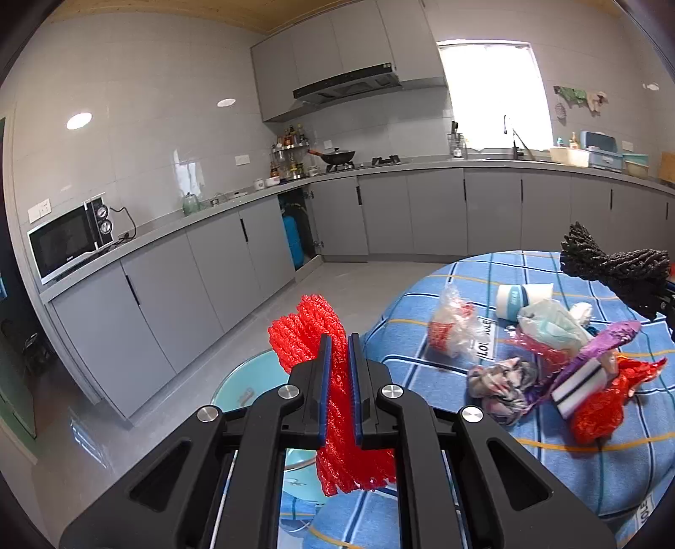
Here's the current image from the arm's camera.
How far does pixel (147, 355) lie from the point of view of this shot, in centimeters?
The depth of pixel (147, 355) is 96 centimeters.
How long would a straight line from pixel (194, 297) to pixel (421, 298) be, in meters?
The actual distance between pixel (194, 297) and pixel (421, 298) is close to 1.21 meters.
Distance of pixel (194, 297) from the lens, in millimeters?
Relative to the camera, pixel (194, 297) sits at a depth of 1229 millimeters.
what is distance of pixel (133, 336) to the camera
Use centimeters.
Measured from the camera, pixel (133, 336) is 90 centimeters away.
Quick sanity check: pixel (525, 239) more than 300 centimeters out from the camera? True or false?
False.
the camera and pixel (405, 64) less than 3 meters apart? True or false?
True.
